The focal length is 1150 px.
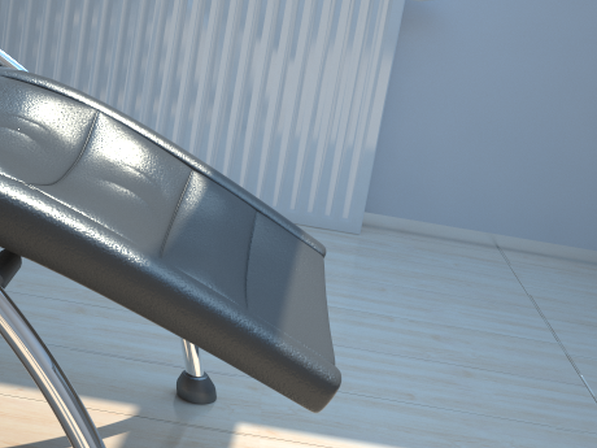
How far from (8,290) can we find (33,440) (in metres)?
0.68

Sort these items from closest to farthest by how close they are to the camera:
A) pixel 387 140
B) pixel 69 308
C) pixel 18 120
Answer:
pixel 18 120, pixel 69 308, pixel 387 140

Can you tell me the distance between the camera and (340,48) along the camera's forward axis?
328cm

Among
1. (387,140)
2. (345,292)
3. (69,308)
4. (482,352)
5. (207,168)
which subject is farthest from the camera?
(387,140)

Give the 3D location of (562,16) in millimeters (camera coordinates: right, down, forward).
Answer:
(778, -612, 3381)

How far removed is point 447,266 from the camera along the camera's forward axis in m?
3.25

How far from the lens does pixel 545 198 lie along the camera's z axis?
11.6 feet

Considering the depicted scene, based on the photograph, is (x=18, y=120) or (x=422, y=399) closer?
(x=18, y=120)

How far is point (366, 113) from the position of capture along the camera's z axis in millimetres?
3327

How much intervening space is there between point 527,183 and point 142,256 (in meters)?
2.35

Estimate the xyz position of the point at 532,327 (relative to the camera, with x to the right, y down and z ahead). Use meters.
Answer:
(0.58, 0.25, 2.86)

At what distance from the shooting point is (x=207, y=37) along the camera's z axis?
3260 mm

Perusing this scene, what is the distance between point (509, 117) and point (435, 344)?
108cm

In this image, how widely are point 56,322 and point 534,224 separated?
1.72 meters

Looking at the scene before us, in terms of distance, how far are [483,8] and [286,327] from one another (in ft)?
6.99

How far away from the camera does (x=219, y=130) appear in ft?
10.9

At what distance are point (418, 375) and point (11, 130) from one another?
44.3 inches

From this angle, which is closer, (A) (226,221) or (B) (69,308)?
(A) (226,221)

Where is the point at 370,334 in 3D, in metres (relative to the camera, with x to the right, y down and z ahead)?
(0.16, 0.25, 2.61)

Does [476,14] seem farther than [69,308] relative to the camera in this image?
Yes

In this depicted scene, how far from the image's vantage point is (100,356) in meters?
2.22

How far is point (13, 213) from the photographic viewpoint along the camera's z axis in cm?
128

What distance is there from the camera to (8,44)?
3263mm
